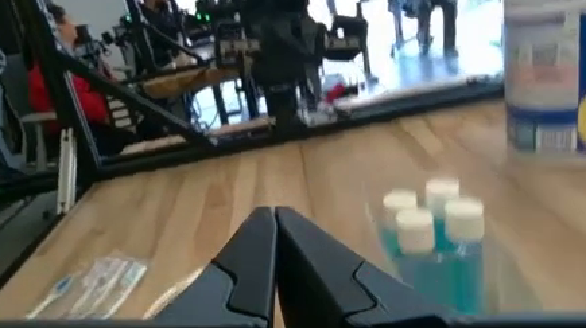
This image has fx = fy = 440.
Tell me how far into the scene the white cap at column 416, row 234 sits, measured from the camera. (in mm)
282
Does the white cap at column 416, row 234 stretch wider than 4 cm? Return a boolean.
false
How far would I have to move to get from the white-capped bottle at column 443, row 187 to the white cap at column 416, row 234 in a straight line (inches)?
1.8
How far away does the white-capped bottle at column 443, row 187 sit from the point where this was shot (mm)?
306
